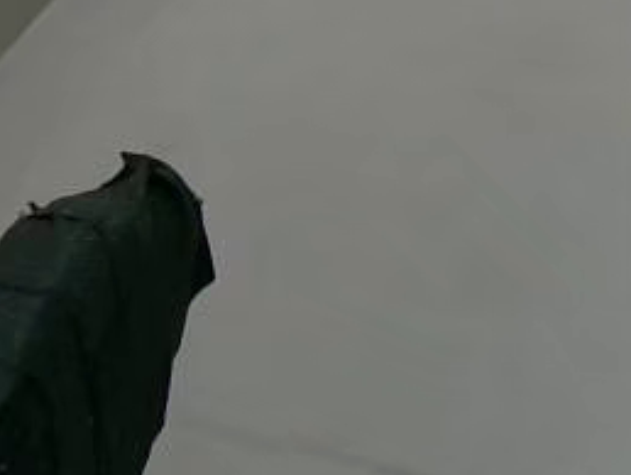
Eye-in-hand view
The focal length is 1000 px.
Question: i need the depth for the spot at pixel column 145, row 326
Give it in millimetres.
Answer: Around 90 millimetres.

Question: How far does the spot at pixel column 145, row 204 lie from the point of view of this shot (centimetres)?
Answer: It's 9.1 centimetres away.

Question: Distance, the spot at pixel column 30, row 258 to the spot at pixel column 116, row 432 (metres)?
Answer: Straight line: 0.015 metres.

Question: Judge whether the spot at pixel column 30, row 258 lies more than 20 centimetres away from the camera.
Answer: no

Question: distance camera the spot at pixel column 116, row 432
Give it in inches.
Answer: 3.3 inches or so.

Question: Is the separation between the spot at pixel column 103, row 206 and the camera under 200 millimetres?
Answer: yes

